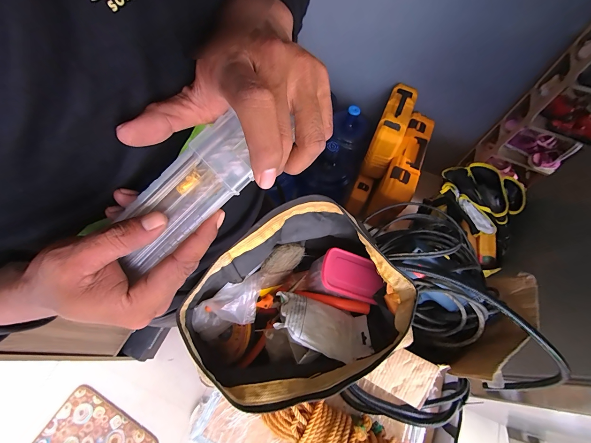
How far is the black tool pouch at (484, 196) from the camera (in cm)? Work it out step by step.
Endpoints: (443, 170), (506, 223)
Actual span ≈ 26.9 cm
Apparent span = √((506 - 443)² + (223 - 170)²) = 82 px
Focal length ≈ 270 px
Distance from the camera = focal length × actual span / apparent span = 270 × 26.9 / 82 = 88.6 cm
